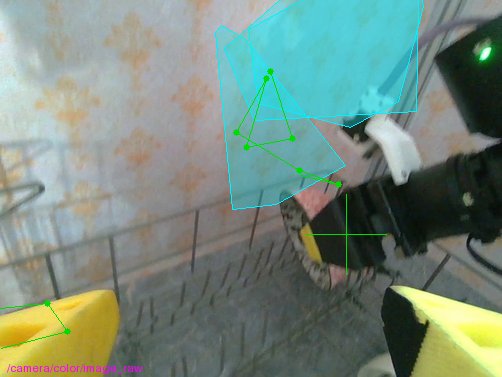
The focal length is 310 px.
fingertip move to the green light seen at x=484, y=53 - right 13.4 cm, up 6.5 cm and forward 12.5 cm
